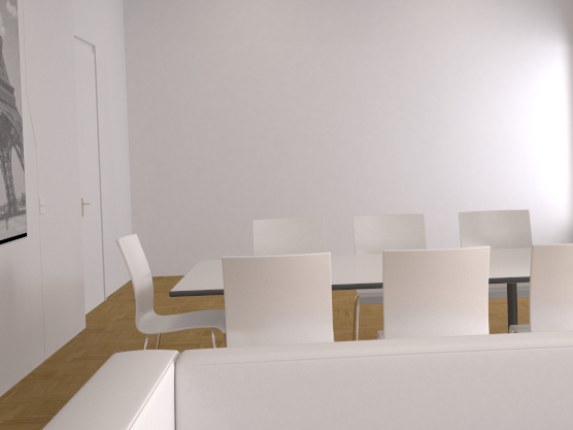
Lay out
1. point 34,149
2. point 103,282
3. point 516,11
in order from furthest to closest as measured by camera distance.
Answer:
point 516,11 > point 103,282 > point 34,149

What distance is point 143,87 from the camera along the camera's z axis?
1036 cm

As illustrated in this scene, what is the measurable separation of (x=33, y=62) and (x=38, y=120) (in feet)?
1.29

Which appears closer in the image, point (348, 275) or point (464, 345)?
point (464, 345)

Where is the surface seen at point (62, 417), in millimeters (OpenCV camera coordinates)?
(-452, 408, 1911)

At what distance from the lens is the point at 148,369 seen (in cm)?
228

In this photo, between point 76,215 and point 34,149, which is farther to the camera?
point 76,215

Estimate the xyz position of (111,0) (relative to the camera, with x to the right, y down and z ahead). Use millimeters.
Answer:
(-1836, -2262, 9697)

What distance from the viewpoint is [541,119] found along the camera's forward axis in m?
10.3

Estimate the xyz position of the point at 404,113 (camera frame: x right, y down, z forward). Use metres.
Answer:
(1.34, -1.15, 10.31)

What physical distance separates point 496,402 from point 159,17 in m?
8.63

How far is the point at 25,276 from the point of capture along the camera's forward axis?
602cm

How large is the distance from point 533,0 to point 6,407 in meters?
7.47

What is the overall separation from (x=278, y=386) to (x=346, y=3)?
841cm

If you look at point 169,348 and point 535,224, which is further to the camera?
point 535,224

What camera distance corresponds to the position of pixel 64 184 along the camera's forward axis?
7016mm

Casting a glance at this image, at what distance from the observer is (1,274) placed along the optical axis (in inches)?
219

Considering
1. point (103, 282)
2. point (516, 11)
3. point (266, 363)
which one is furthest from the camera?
point (516, 11)

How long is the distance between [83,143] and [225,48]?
264cm

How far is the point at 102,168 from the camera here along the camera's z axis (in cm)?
906

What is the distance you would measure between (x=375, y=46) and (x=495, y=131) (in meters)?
1.68

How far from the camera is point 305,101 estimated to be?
10.3 meters

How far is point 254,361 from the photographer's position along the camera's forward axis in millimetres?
2371
